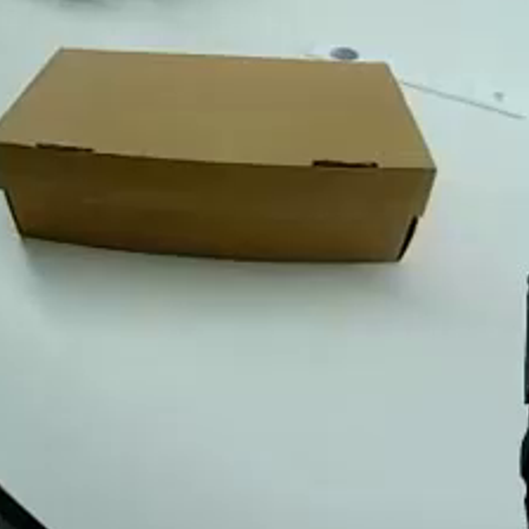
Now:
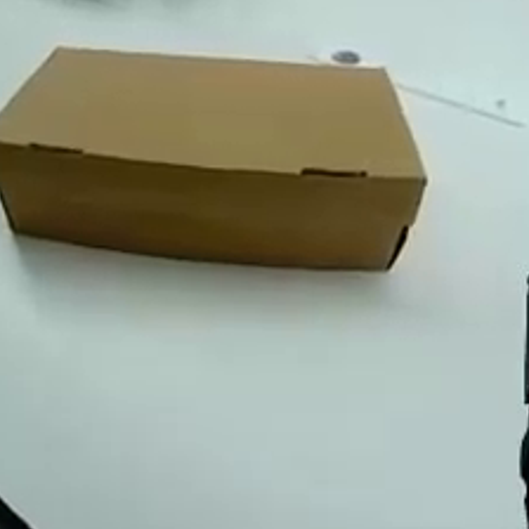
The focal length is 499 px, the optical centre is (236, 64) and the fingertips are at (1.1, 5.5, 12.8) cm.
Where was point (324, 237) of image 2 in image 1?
[333, 229]
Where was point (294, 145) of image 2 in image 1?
[302, 138]
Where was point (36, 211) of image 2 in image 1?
[43, 212]
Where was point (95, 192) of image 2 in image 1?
[103, 191]
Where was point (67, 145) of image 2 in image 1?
[75, 144]
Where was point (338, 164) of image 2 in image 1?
[349, 156]
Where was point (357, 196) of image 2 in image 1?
[368, 187]
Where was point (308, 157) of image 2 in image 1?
[318, 149]
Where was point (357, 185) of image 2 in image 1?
[368, 176]
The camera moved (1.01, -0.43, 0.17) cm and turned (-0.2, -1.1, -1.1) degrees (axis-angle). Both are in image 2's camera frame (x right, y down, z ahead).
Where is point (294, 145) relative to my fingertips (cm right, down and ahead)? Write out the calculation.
Match in image 1: (302, 138)
Lens distortion: small
Corrected for the turn = (302, 138) rotated by (0.2, 1.1, 1.1) degrees = (310, 138)
Shift in x = 310 - 294 = 16 px
Pixels from centre = 310 - 236 = 74 px
Depth = (focal length * move right - pixels from centre * move ahead) / shift = (499 * 1.01 - 74 * 0.17) / 16 = (503.99 - 12.58) / 16 = 491.41 / 16 = 30.7 cm
Right of the camera = (x - centre x) * depth / focal length = (294 - 236) * 30.7 / 499 = 3.6 cm
Down from the camera = (y - centre y) * depth / focal length = (145 - 64) * 30.7 / 499 = 5.0 cm
Offset = (right, down, depth) - fingertips = (3.6, 5.0, 30.7) - (1.1, 5.5, 12.8) = (2.5, -0.5, 17.9) cm
Between the fingers? no
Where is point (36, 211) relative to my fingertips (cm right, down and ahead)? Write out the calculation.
Match in image 1: (43, 212)
Lens distortion: too large to triangulate
Depth: about 33.0 cm
Right of the camera: about -14.5 cm
Down from the camera: about 10.7 cm
Offset = (right, down, depth) - fingertips = (-14.5, 10.7, 33.0) - (1.1, 5.5, 12.8) = (-15.6, 5.2, 20.2) cm
Between the fingers? no
